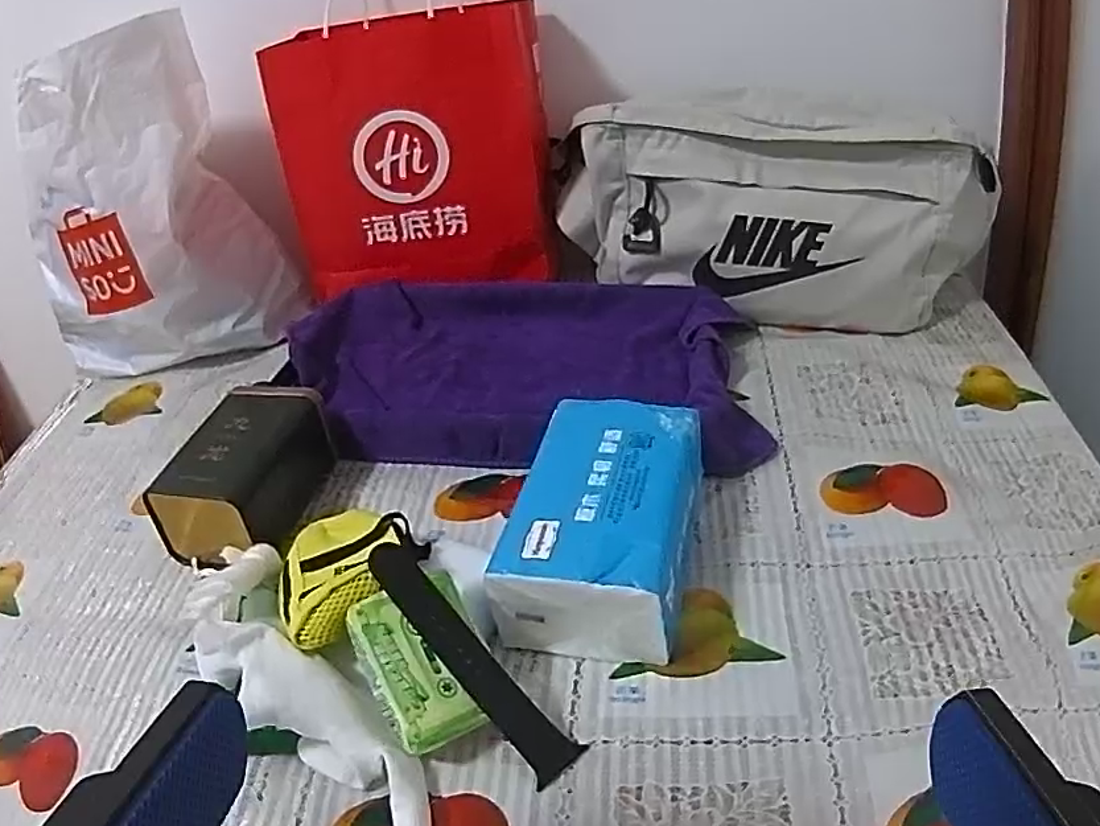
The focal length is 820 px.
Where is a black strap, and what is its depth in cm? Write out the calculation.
Location: (540, 743)
Endpoints: (373, 551), (565, 770)
Apparent size = sqrt((565 - 373)**2 + (770 - 551)**2) = 291 px
Physical size ~ 13.7 cm
Distance = focal length * physical size / apparent size = 820 * 13.7 / 291 = 38.6 cm
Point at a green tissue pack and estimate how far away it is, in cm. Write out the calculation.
Location: (423, 701)
Endpoints: (371, 596), (449, 742)
Apparent size = sqrt((449 - 371)**2 + (742 - 596)**2) = 166 px
Physical size ~ 7.6 cm
Distance = focal length * physical size / apparent size = 820 * 7.6 / 166 = 37.5 cm
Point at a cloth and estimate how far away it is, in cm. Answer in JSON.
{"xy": [423, 373], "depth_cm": 65.3}
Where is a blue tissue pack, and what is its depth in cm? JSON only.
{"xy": [584, 575], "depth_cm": 38.4}
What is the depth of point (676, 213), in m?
0.649
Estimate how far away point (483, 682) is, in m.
0.366
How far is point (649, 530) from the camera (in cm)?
40.3
